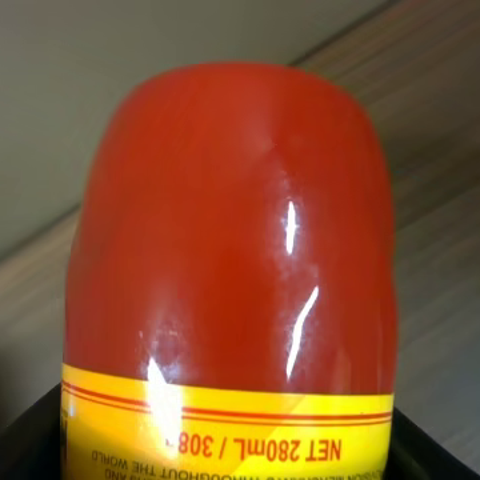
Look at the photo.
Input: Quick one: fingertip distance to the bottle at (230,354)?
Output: 3.8 centimeters, roughly.
